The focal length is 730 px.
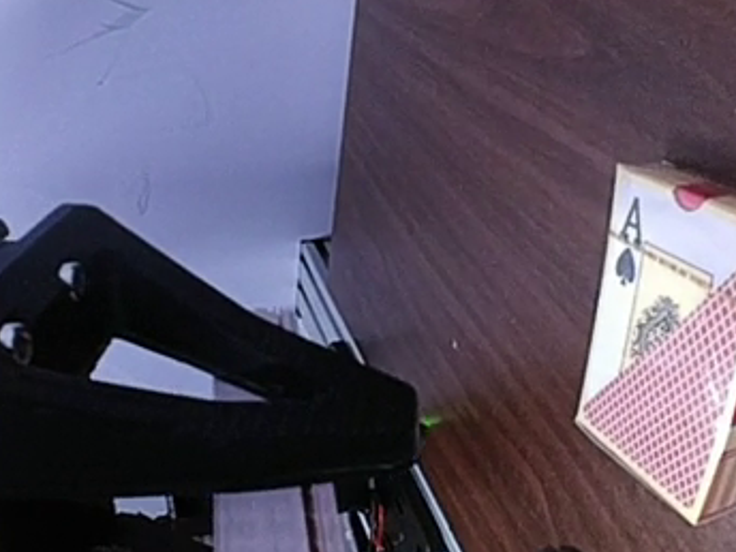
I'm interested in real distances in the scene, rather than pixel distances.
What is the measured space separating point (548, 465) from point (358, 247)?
0.804 feet

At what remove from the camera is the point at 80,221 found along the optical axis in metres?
0.129

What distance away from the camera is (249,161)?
57.3cm

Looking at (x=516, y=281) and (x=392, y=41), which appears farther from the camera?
(x=392, y=41)

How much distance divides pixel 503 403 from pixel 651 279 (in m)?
0.146

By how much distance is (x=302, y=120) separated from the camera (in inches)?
22.29

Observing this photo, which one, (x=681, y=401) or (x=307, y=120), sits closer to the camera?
(x=681, y=401)

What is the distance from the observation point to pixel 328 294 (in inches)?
23.00

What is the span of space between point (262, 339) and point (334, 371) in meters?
0.015

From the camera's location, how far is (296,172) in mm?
592

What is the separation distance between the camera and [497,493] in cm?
34.4

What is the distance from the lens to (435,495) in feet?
1.364

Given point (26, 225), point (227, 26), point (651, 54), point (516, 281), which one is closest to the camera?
point (651, 54)

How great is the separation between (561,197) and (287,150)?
0.341m

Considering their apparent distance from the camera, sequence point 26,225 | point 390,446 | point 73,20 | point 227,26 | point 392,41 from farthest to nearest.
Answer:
1. point 26,225
2. point 227,26
3. point 73,20
4. point 392,41
5. point 390,446

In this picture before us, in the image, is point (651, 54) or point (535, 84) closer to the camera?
point (651, 54)

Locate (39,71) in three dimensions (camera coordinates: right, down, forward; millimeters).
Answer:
(-239, -146, 477)

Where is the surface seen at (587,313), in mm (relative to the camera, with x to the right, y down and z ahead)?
(83, 15, 267)

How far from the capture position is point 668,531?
0.228 meters

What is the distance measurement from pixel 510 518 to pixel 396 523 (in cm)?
13.0

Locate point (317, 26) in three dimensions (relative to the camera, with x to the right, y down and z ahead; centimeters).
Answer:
(-3.7, -18.6, 51.9)

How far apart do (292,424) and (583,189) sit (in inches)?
7.45

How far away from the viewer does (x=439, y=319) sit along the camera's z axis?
15.38 inches
